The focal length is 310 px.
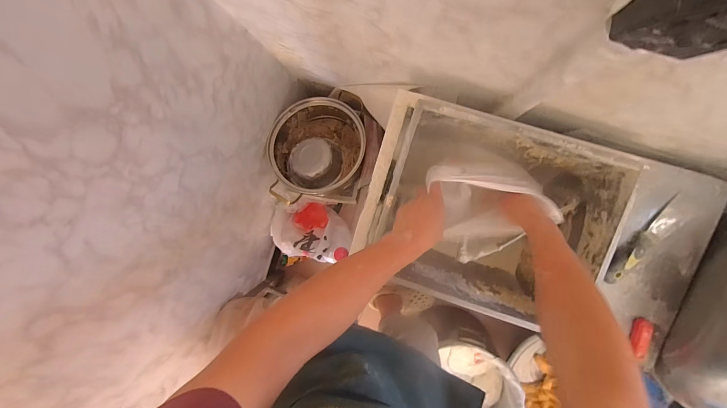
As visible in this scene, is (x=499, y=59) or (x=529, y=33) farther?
(x=499, y=59)

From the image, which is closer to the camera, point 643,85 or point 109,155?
point 643,85

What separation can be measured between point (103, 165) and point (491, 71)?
1.886 ft

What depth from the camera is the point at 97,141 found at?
41.7cm

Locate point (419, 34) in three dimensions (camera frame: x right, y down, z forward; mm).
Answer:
(78, -234, 425)

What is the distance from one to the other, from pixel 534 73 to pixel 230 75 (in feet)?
1.86

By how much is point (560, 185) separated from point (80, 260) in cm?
97.5

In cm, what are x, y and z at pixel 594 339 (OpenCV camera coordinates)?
(25.4, 15.0, 33.9)

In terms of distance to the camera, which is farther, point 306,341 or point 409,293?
point 409,293

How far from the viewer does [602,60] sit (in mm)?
326

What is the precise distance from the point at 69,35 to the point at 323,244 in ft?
2.82

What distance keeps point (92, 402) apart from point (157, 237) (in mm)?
330

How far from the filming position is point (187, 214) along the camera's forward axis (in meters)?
0.66

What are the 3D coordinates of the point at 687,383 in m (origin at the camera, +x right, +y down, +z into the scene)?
(0.560, 0.311, 0.532)

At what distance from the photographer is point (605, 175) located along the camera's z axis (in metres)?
0.58

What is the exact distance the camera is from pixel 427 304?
1.26 meters

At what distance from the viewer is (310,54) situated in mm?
685

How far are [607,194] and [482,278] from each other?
31.5 cm

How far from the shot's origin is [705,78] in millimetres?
311

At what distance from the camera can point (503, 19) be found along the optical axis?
1.071 feet

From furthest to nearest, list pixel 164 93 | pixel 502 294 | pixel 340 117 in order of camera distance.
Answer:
pixel 340 117, pixel 502 294, pixel 164 93

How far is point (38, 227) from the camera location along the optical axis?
0.39 m

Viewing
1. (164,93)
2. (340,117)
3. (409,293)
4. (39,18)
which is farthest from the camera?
(409,293)
